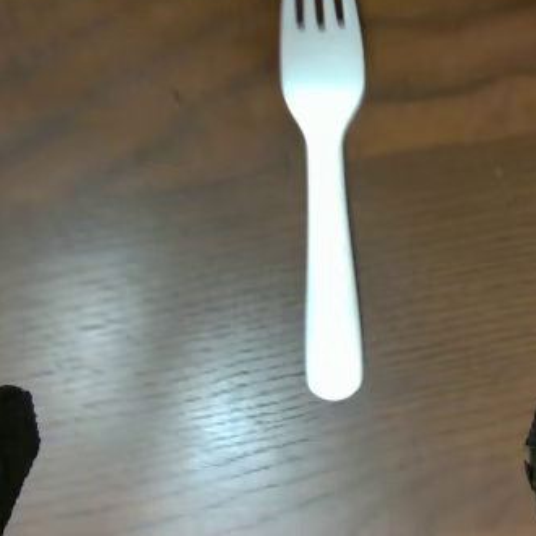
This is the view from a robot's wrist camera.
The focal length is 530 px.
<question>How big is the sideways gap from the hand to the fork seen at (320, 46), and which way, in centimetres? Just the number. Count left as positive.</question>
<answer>-1.3</answer>
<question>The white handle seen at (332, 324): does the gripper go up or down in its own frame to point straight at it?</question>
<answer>down</answer>
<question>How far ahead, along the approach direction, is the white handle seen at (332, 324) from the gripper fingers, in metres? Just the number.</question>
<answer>0.098</answer>
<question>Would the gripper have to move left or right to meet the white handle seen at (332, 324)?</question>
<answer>right</answer>
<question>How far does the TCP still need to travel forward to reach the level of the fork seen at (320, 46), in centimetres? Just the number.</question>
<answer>10.4</answer>
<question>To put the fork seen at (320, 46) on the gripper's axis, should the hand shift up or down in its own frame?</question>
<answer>up</answer>
